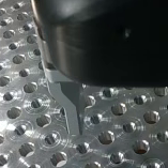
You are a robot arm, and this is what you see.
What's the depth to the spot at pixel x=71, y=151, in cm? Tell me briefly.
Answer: The spot at pixel x=71, y=151 lies at roughly 17.8 centimetres from the camera.
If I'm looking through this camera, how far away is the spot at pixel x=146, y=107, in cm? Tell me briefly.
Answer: Measured from the camera, the spot at pixel x=146, y=107 is 18.7 centimetres away.
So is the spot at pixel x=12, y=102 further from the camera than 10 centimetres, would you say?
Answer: yes
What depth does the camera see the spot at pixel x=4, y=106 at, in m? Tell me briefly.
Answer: The distance between the lens and the spot at pixel x=4, y=106 is 0.207 metres.
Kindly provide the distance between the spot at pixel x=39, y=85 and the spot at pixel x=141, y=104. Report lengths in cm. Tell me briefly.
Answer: From the spot at pixel x=39, y=85 to the spot at pixel x=141, y=104 it is 6.8 centimetres.
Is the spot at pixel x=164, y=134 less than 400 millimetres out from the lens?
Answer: yes
